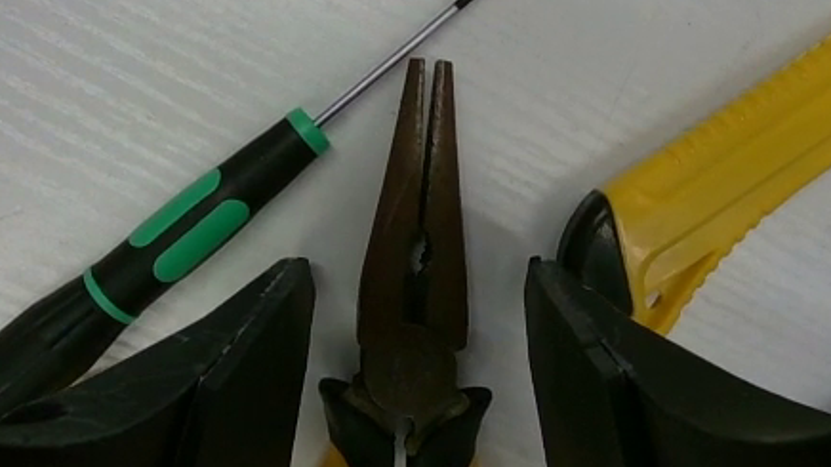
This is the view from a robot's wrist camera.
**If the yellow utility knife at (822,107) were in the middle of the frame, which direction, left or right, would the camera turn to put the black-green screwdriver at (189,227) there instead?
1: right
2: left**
2

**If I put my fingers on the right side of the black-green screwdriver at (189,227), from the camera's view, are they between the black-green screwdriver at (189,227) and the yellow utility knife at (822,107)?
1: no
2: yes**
2

